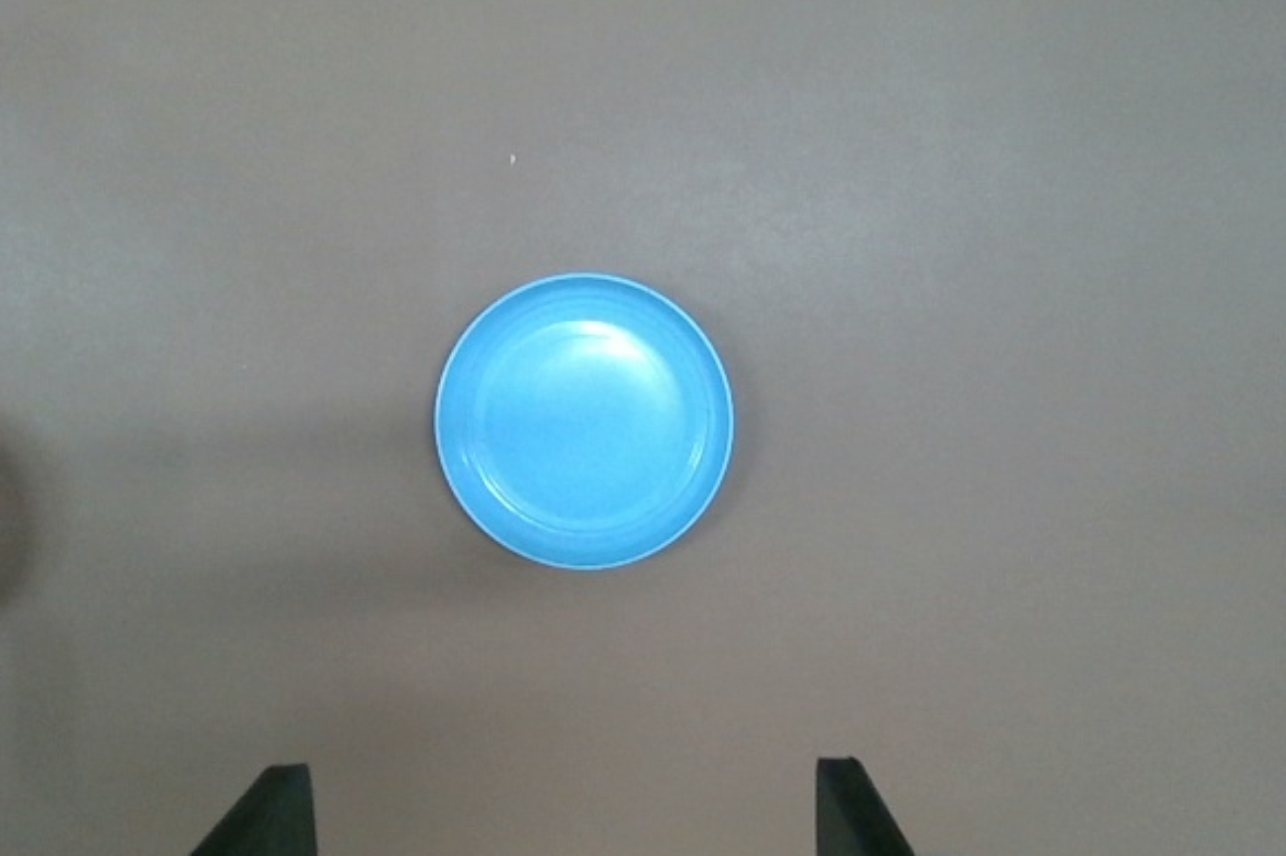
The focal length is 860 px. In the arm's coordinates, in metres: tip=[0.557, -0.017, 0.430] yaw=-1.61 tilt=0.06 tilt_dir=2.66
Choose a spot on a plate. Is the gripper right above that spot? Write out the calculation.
Plate: at (584, 421)
Spot straight below the gripper: (614, 450)
Offset right in the picture ≈ -0.020 m
Offset up in the picture ≈ 0.019 m
Picture right, in the arm's axes = (cos(yaw), sin(yaw)) = (cos(-1.61), sin(-1.61)) = (-0.039, -0.999)
Picture up, in the arm's axes = (-sin(yaw), cos(yaw)) = (0.999, -0.039)
Move = offset right × picture right + offset up × picture up = -0.020 × (-0.039, -0.999) + 0.019 × (0.999, -0.039) = (0.020, 0.019) m
New position = tip + move = (0.557, -0.017) + (0.020, 0.019) = (0.577, 0.002) m
Length of the move = √(0.020² + 0.019²) = 0.028 m
Lined up (within 0.02 m)? 0.028 ≥ 0.02, so no
